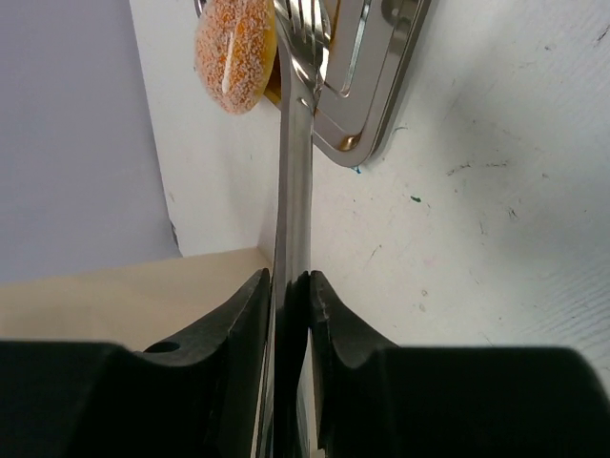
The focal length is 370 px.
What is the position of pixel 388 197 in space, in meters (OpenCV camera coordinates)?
(0.058, -0.026, 0.263)

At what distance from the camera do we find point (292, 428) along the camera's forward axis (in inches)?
4.25

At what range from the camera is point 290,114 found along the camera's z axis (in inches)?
5.28

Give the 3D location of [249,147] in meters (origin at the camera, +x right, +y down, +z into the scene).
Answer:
(-0.063, -0.097, 0.417)

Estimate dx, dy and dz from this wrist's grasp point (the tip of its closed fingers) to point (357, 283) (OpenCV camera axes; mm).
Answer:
(55, 29, 196)

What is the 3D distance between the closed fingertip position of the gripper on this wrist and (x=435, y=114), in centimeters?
12.6

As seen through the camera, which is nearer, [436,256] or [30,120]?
[436,256]

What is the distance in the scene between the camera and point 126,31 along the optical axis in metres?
0.590

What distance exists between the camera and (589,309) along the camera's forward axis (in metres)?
0.177

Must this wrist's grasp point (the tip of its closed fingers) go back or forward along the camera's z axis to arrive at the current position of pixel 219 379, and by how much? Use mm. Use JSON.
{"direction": "back", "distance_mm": 79}

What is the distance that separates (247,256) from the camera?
49.8 cm

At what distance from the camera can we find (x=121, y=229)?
0.943 meters

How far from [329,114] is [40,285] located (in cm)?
28.1

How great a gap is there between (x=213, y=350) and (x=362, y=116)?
20.7cm

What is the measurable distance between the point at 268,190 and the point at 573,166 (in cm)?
30.8

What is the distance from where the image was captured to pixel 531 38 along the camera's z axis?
15.2 centimetres

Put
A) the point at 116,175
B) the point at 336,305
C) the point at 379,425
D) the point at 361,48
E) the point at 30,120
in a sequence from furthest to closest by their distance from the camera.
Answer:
1. the point at 116,175
2. the point at 30,120
3. the point at 361,48
4. the point at 336,305
5. the point at 379,425

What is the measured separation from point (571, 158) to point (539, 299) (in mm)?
78

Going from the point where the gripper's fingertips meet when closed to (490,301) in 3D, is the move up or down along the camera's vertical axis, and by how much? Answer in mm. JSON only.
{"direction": "down", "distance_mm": 24}

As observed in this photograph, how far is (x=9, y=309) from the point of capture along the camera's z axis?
297mm

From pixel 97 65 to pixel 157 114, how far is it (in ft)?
0.391

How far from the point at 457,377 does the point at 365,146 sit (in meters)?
0.227

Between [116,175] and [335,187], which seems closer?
[335,187]

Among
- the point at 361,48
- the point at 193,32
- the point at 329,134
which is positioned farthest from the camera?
the point at 193,32

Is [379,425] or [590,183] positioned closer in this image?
[379,425]

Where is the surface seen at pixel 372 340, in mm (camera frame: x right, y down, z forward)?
(14, 23, 80)

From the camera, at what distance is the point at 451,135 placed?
201 millimetres
